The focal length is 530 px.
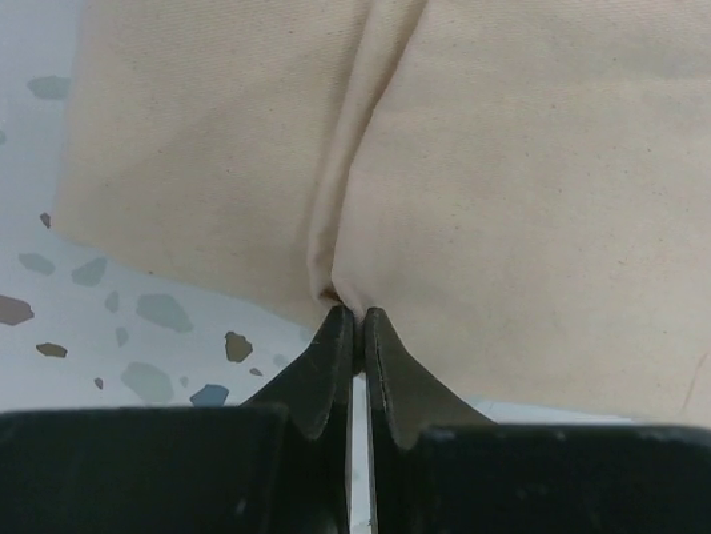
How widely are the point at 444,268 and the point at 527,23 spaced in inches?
2.89

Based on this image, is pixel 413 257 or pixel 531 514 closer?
pixel 531 514

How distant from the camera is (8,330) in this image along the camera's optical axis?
0.616ft

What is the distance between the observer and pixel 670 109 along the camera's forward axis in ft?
0.489

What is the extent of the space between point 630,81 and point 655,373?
108 millimetres

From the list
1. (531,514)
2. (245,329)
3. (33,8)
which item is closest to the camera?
(531,514)

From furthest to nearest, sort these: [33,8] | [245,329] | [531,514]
[245,329] > [33,8] > [531,514]

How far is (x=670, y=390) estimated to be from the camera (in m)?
0.194

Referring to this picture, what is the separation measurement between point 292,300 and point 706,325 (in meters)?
0.147

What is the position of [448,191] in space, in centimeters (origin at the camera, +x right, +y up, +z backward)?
(2.8, 2.3, -15.6)

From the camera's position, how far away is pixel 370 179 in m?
0.154

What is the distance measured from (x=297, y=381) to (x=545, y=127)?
10.6cm

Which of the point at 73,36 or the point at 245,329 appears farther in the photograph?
the point at 245,329

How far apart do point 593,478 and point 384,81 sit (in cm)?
13.0

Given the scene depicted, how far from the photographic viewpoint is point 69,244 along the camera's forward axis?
176 mm

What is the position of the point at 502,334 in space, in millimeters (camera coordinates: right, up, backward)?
(50, -23, -179)

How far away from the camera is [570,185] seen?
6.23 inches

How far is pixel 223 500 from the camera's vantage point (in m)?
0.031

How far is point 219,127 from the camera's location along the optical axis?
148 millimetres

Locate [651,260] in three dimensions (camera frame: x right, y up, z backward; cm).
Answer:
(9.8, 0.2, -17.1)

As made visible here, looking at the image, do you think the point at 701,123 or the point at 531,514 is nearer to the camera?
the point at 531,514

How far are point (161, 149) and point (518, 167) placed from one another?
104mm

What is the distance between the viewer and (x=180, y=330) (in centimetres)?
19.5
